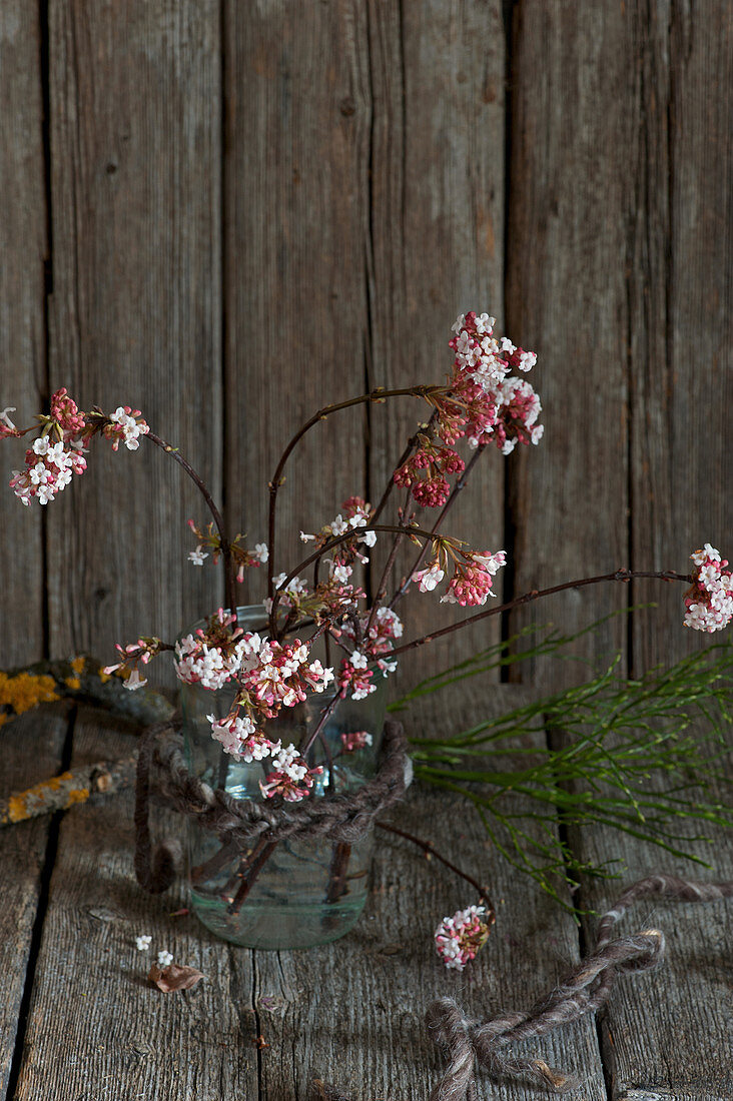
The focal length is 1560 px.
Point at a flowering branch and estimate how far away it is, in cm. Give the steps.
Position in the image: (543, 594)
Edge pixels: (391, 651), (688, 574)
Apparent span = √((688 − 391)² + (651 − 574)²) = 307 px
True span ≈ 14.6 cm
Distance = focal length × true span ÷ apparent span = 1560 × 14.6 ÷ 307 = 74.2 cm
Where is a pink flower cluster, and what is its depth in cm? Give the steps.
Position in the image: (251, 668)
Edge pixels: (175, 651), (327, 684)
Apparent span = √((327 − 175)² + (684 − 651)²) = 156 px
True span ≈ 7.2 cm
Distance = focal length × true span ÷ apparent span = 1560 × 7.2 ÷ 156 = 72.0 cm
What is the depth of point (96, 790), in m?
0.982
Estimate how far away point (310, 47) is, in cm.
111.1
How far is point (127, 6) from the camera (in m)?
1.107
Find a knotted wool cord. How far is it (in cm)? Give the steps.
Position in the image: (249, 812)
Edge pixels: (134, 814), (404, 792)
Apparent span = √((404 − 134)² + (814 − 792)²) = 271 px
True span ≈ 13.9 cm
Distance = focal length × true span ÷ apparent span = 1560 × 13.9 ÷ 271 = 80.0 cm
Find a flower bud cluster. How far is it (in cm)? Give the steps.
Position in the image: (489, 388)
Edge pixels: (472, 310), (503, 453)
Apparent span = √((503 − 472)² + (453 − 310)²) = 146 px
True span ≈ 7.0 cm
Distance = focal length × true span ÷ apparent span = 1560 × 7.0 ÷ 146 = 74.8 cm
